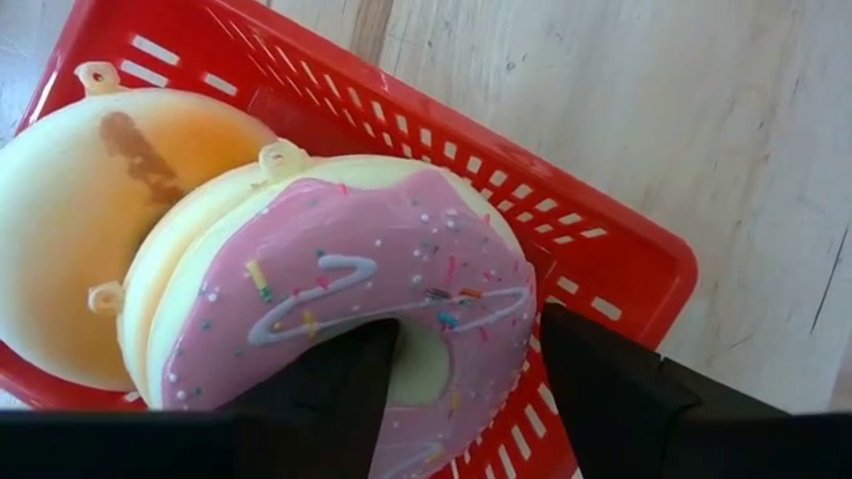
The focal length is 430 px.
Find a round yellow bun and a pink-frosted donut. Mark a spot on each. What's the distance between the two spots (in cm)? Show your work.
Round yellow bun: pixel (92, 228), depth ≈ 9.2 cm
Pink-frosted donut: pixel (333, 278), depth ≈ 7.5 cm
Gap across the image ≈ 5.7 cm
Depth gap = 9.2 − 7.5 = 1.7 cm
Straight-line distance = √(gap across the image² + depth gap²) = √(5.7² + 1.7²) = 5.9 cm
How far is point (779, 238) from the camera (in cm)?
14.3
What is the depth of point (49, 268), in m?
0.089
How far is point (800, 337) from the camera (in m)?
0.144
